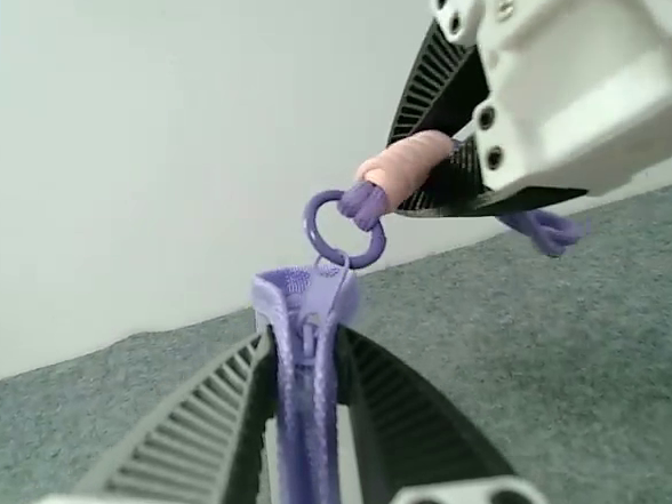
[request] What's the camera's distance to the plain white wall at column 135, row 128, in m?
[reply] 0.443 m.
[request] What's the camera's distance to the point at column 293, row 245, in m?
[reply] 0.528 m.
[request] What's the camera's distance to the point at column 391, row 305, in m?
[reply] 0.507 m.
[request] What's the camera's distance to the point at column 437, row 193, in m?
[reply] 0.165 m.
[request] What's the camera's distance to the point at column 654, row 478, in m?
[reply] 0.311 m.
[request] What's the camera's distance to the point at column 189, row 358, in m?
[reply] 0.481 m.
